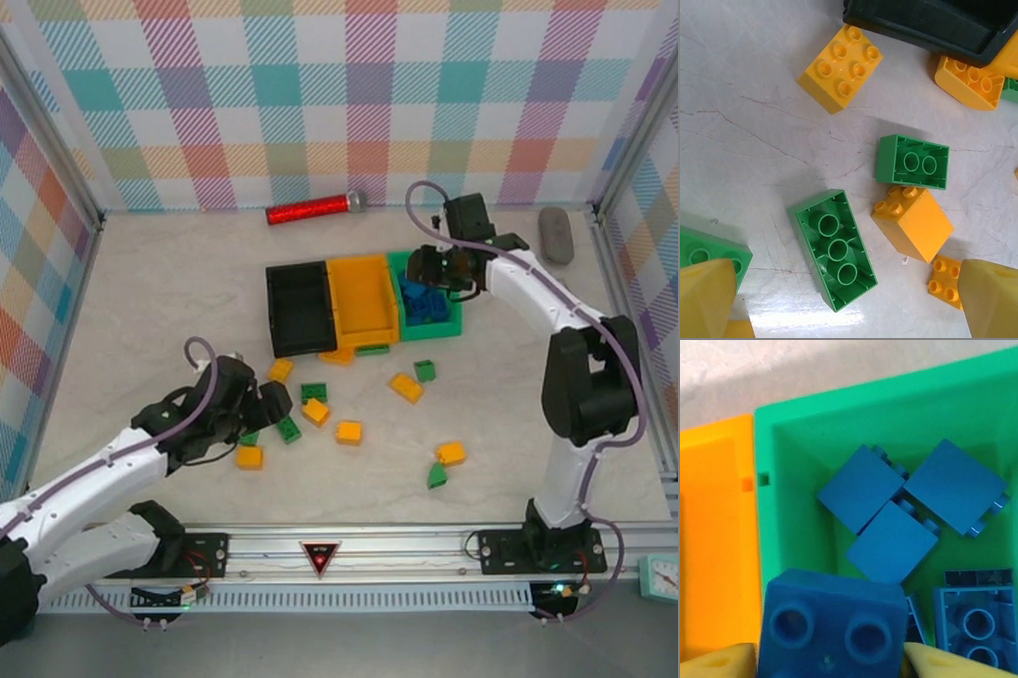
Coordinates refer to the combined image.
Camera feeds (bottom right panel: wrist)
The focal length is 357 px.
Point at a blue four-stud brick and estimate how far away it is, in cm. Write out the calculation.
Pixel: (830, 653)
Edge pixels: (761, 642), (900, 664)
Apparent size = √((900 − 761)² + (664 − 642)²) = 141 px
Physical size ≈ 3.1 cm
Depth = focal length × physical size ÷ apparent size = 357 × 3.1 ÷ 141 = 7.8 cm
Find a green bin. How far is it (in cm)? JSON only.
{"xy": [898, 386], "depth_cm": 14.3}
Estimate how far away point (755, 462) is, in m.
0.16
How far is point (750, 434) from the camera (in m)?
0.17
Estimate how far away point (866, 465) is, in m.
0.19
